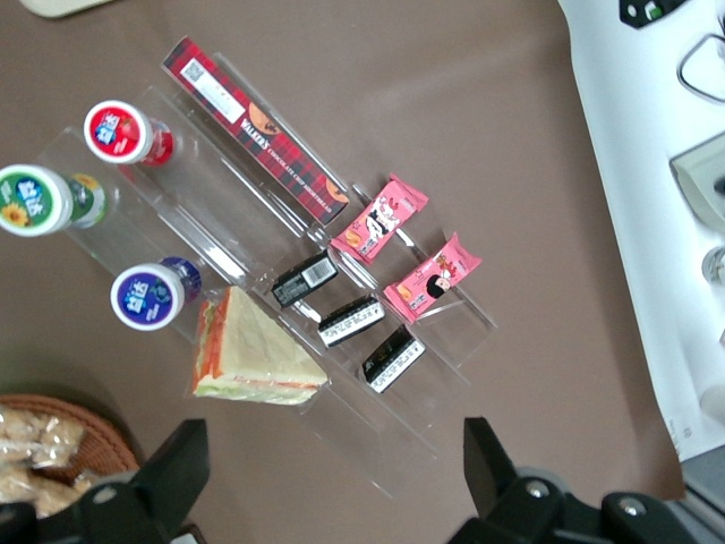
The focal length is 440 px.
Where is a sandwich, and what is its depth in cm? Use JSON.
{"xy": [255, 357], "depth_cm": 38.6}
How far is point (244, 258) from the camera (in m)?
0.584
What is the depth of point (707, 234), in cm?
65.0
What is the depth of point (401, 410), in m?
0.654
